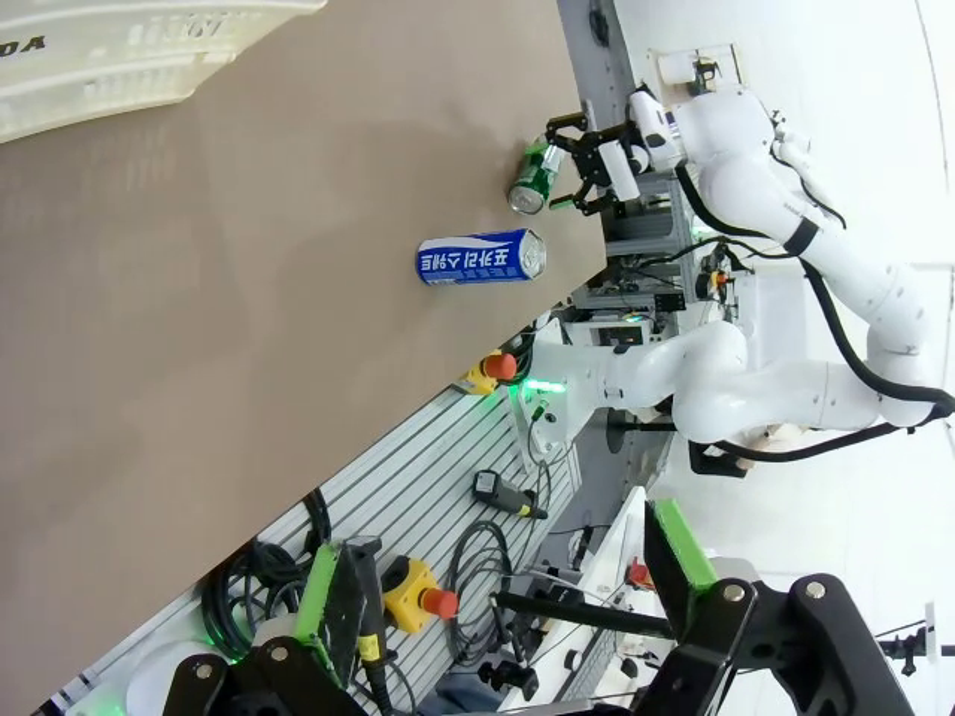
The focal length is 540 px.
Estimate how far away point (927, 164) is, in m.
2.64
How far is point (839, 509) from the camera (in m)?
3.00
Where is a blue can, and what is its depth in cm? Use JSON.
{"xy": [481, 260], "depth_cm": 52.7}
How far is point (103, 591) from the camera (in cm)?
29.5
